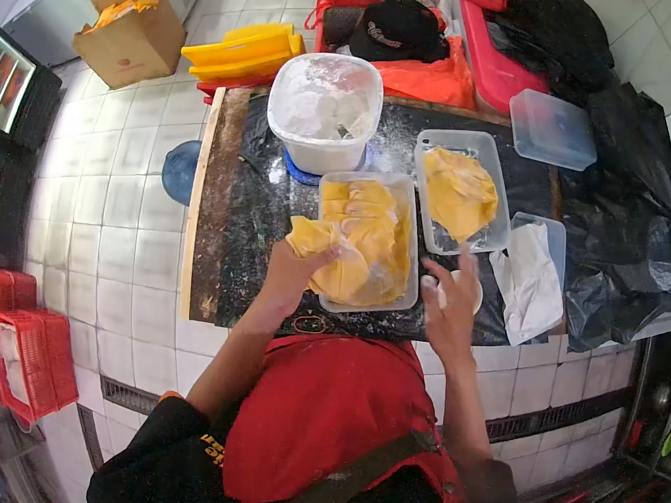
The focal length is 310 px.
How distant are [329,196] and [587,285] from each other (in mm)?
619

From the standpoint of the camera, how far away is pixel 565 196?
0.585 metres

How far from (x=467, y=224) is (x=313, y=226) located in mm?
330

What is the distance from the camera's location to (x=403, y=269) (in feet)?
1.884

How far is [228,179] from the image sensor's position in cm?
60.3

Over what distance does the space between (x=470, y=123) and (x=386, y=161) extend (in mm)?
232

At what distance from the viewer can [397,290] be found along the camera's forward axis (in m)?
0.571

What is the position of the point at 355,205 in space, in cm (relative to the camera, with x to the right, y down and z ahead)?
(3.5, -8.1, 54.2)

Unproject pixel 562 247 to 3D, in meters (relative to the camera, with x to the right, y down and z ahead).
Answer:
(0.517, -0.003, 0.582)

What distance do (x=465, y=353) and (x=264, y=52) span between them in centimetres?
81.7

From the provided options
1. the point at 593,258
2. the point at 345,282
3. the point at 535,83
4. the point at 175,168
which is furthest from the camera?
the point at 175,168

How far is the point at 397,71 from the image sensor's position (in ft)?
2.412

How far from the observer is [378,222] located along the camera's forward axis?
532 mm

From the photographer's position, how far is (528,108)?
1.825ft

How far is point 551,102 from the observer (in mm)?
538

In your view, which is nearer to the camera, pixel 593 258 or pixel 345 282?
pixel 345 282

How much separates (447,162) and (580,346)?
21.75 inches

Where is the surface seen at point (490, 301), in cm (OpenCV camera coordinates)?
(31.1, 10.4, 57.1)

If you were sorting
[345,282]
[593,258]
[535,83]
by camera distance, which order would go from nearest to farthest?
1. [345,282]
2. [593,258]
3. [535,83]

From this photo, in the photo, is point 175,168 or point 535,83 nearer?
point 535,83

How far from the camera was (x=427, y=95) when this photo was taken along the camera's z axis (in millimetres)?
694

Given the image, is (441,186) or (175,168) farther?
(175,168)

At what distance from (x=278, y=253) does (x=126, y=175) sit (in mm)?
1625
